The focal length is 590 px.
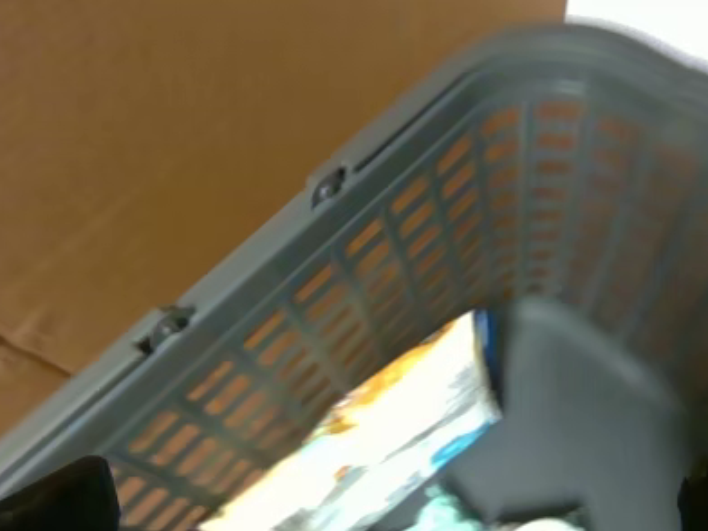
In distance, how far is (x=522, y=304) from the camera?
0.489m

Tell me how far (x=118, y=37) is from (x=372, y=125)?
160mm

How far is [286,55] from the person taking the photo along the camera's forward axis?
1.444 ft

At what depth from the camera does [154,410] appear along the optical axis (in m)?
0.287

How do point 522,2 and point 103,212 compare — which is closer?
point 103,212

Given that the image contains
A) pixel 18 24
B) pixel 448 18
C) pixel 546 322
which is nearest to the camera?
pixel 18 24

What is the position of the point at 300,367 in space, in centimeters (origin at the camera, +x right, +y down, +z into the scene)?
(-3.1, 6.1, 35.3)

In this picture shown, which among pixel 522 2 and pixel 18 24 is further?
pixel 522 2

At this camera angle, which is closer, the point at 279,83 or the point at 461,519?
the point at 461,519

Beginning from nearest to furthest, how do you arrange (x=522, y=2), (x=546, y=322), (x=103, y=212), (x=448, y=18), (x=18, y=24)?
(x=18, y=24) → (x=103, y=212) → (x=546, y=322) → (x=448, y=18) → (x=522, y=2)

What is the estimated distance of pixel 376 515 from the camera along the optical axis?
424mm

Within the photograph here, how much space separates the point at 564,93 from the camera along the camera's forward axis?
33.1cm

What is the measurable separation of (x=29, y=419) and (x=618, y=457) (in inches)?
15.11

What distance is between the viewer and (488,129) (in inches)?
13.57

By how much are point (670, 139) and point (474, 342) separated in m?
0.174

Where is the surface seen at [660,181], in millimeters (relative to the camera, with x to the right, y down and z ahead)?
(178, -49, 330)

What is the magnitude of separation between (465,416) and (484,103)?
0.704ft

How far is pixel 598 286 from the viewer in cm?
43.0

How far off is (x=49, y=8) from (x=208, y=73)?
10.6 centimetres

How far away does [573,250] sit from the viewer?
0.423 m

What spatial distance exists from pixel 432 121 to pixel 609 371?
0.271 m

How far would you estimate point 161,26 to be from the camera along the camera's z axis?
36.4 centimetres

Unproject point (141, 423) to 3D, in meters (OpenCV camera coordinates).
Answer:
(-0.101, 0.076, 0.285)
